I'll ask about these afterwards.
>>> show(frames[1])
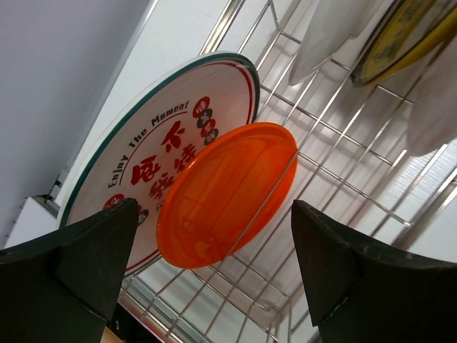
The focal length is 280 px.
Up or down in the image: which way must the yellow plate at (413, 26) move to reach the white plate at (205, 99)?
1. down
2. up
1
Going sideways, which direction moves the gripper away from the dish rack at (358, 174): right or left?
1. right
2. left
2
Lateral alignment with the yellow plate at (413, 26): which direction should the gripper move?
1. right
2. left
1
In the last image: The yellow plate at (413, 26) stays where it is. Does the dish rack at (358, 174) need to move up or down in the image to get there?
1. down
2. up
2
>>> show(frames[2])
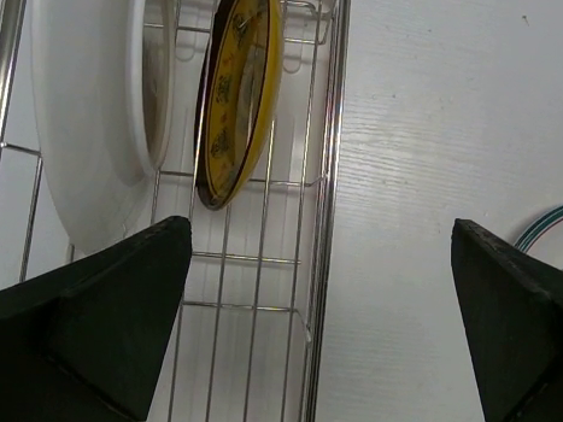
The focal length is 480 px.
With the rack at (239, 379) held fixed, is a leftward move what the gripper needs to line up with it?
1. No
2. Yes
2
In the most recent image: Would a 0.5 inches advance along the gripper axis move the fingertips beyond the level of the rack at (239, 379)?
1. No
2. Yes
1
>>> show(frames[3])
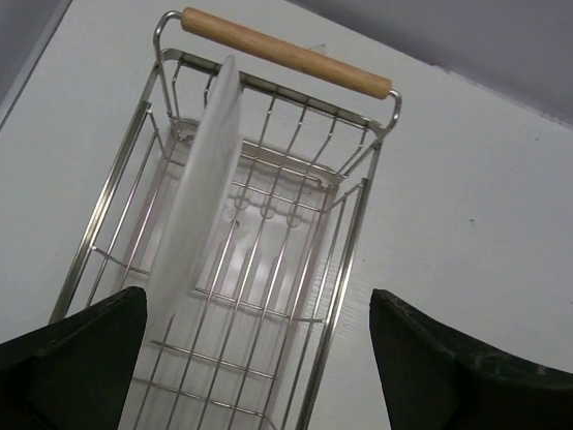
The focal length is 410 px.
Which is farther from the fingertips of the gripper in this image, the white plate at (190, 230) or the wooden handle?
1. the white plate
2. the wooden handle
2
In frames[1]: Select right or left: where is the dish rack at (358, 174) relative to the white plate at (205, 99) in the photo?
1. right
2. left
1
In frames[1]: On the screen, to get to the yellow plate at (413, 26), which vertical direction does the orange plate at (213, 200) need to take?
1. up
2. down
1
